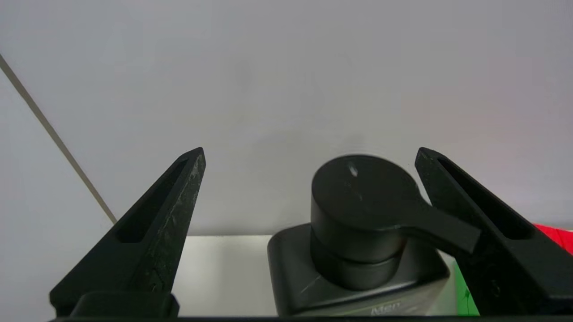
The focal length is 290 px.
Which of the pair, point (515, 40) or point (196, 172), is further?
point (515, 40)

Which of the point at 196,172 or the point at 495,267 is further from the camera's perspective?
the point at 196,172

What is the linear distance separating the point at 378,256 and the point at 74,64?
179 millimetres

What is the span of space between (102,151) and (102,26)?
0.293ft

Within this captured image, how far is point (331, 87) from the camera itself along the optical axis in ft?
0.527

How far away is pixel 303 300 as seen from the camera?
3.77 inches

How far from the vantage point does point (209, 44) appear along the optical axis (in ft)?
0.483

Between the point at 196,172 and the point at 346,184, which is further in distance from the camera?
the point at 196,172

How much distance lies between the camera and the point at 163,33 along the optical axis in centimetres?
14.4

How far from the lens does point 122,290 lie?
0.197ft

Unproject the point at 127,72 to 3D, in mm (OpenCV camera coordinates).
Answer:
(-86, -48, 159)

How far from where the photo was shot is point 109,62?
6.12 inches

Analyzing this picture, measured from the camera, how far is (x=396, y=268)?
0.313ft

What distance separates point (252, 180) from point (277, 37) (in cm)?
10.4

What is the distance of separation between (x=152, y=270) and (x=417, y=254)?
0.279 feet

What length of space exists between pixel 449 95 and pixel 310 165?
3.66 inches

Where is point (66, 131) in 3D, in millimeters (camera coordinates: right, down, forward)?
(-143, -18, 188)

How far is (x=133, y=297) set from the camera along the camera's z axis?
2.30 inches

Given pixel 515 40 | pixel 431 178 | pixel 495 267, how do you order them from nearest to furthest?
pixel 495 267, pixel 431 178, pixel 515 40

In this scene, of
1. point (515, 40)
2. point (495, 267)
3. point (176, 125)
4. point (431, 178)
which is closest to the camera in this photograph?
point (495, 267)

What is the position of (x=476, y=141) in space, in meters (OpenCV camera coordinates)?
(0.123, -0.011, 0.182)

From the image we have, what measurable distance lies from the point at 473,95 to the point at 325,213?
133 mm

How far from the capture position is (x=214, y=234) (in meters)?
0.255
